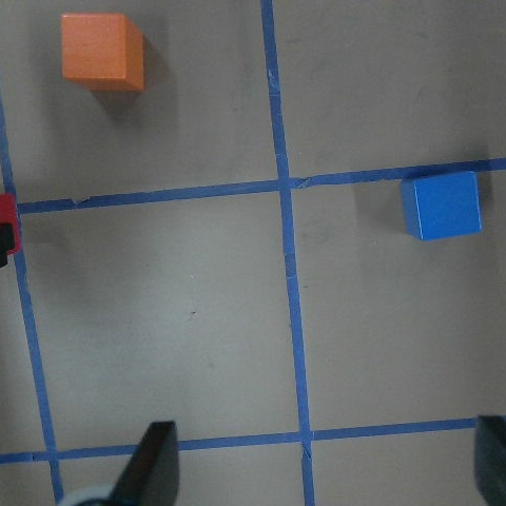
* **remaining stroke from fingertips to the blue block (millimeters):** 238
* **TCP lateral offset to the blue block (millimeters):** 109 right
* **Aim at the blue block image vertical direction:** up
